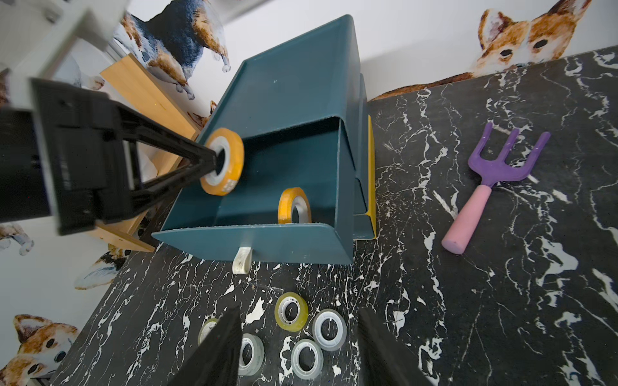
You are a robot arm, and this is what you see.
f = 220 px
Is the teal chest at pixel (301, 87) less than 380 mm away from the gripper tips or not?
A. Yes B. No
A.
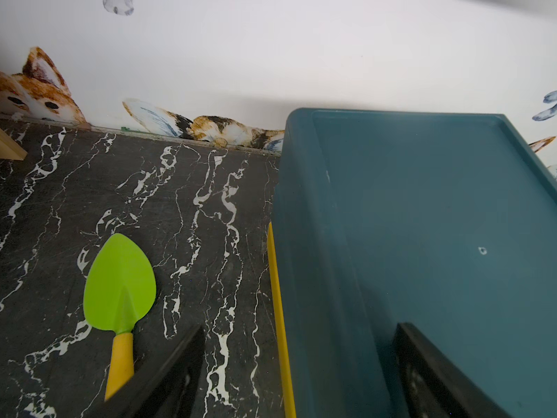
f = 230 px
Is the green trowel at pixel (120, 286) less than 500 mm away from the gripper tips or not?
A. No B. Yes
B.
